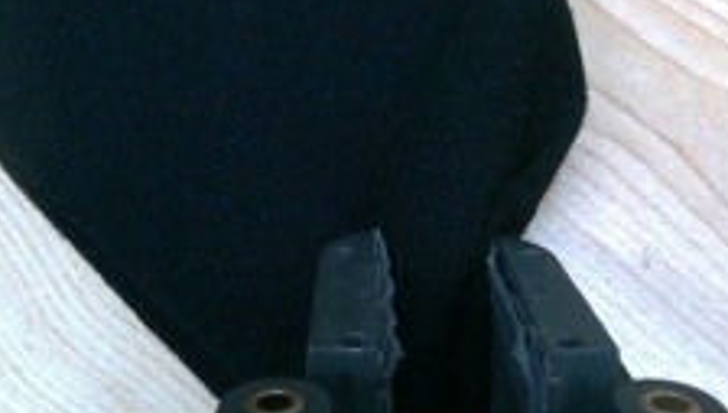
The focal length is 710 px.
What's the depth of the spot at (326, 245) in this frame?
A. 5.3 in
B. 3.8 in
B. 3.8 in
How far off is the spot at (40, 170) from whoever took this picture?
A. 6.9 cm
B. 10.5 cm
B. 10.5 cm
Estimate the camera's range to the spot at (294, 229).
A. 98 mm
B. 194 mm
A. 98 mm
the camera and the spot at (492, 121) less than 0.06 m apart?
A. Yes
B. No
B. No
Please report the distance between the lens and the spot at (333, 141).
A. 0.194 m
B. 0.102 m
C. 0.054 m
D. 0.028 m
B. 0.102 m
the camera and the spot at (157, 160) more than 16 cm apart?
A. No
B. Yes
A. No
